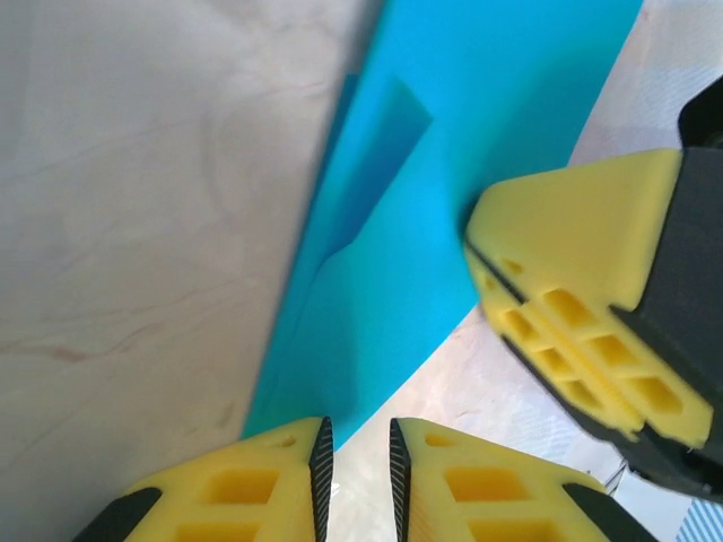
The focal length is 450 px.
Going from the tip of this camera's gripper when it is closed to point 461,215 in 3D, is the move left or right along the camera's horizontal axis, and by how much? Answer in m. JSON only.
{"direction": "right", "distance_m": 0.024}

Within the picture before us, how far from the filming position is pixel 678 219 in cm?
8.0

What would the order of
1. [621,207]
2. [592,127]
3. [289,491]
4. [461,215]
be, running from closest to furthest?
[289,491], [621,207], [461,215], [592,127]

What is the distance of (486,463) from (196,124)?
2.55 inches

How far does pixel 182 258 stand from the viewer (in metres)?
0.060

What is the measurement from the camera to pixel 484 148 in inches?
4.06

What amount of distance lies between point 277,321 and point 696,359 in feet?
0.231

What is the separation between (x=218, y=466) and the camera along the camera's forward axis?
6.9cm

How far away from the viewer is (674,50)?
18.8 cm

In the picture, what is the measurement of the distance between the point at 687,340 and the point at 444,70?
64 mm

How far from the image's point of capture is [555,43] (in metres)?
0.112

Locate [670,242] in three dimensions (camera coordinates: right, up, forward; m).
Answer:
(0.056, 0.005, 0.079)

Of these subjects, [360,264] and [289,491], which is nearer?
[289,491]

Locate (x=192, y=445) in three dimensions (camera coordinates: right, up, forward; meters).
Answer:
(-0.026, -0.028, 0.071)

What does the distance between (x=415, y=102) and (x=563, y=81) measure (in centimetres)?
6.5

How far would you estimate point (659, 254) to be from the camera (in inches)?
3.07

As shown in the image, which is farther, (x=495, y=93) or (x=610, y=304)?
(x=495, y=93)

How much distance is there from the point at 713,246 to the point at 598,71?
8.4 cm

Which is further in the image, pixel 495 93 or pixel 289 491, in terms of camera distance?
pixel 495 93

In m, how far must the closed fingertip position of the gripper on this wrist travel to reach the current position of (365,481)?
0.028

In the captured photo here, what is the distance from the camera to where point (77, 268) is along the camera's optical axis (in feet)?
0.168

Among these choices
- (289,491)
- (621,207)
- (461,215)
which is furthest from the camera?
(461,215)

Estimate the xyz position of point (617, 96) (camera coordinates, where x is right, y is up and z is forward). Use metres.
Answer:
(0.094, 0.063, 0.157)

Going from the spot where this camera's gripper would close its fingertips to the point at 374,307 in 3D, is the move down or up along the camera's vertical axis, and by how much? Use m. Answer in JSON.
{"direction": "up", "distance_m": 0.028}

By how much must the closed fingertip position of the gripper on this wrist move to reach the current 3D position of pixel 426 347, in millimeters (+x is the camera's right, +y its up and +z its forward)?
(17, 16, 19)

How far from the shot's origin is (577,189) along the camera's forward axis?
90mm
